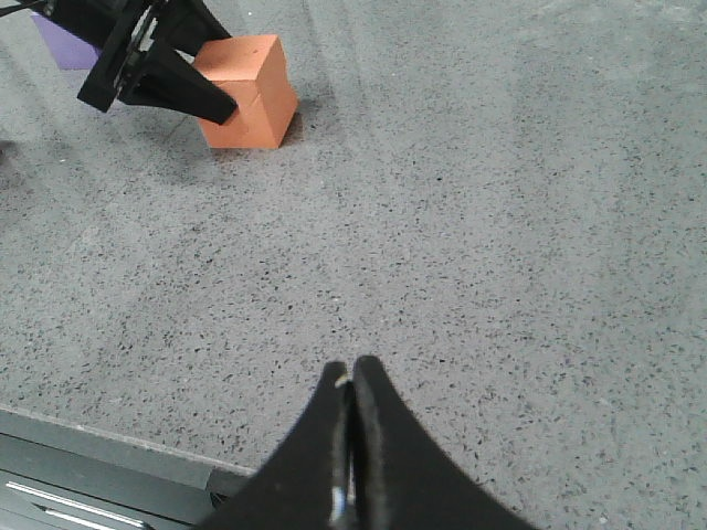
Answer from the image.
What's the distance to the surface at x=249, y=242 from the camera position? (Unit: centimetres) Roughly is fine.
I'd say 35 cm.
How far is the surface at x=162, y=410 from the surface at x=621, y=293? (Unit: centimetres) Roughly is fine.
About 24 cm, straight-line.
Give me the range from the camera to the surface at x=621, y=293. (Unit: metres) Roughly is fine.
Around 0.28 m.
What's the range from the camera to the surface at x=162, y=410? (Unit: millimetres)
That's 273 mm.
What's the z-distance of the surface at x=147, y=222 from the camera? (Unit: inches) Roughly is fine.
Approximately 15 in.
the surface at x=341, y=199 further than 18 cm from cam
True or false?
True
